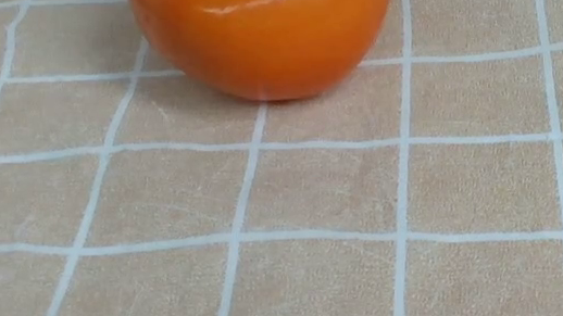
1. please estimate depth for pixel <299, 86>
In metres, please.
Roughly 0.309 metres.
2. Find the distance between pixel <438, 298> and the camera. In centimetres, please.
Roughly 26.3 centimetres from the viewpoint.
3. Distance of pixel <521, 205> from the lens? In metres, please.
0.279 metres from the camera.
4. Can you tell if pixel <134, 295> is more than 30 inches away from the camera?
No
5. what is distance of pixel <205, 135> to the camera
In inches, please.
Its depth is about 12.7 inches.
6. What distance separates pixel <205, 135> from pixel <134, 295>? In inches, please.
About 2.4 inches, straight-line.
